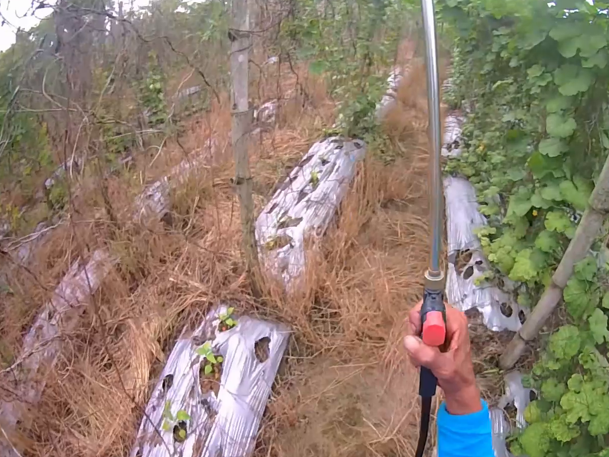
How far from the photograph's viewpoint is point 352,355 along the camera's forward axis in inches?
60.84

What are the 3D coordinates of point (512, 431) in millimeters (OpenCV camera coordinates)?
(934, 955, 976)

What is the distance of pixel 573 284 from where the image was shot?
88.6 cm

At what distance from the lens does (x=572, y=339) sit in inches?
32.30

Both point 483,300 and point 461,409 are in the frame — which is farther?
point 483,300

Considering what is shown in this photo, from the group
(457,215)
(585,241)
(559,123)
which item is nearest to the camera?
(585,241)

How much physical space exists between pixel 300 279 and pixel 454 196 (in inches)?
67.76

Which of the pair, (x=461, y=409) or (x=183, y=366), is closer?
(x=461, y=409)

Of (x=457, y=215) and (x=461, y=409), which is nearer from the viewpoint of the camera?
(x=461, y=409)

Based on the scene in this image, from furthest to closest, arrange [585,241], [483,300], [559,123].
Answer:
[483,300]
[559,123]
[585,241]

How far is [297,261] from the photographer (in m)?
1.922

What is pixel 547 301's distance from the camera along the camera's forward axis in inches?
41.81

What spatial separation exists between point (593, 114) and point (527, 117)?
28.98 inches

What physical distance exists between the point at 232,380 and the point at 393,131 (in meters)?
3.291

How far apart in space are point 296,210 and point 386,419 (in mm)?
1652

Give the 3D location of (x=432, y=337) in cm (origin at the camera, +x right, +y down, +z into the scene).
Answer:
(11.7, 10.2, 25.9)

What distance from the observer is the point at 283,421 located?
4.151 ft

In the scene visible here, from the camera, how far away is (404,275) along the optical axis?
2008 mm

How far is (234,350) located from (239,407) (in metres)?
0.284

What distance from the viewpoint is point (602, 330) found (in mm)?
770

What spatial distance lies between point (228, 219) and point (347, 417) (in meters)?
1.658

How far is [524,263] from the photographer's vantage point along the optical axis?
1223mm

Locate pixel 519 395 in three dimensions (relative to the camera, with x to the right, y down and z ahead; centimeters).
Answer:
(106.1, 84.6, 112.6)
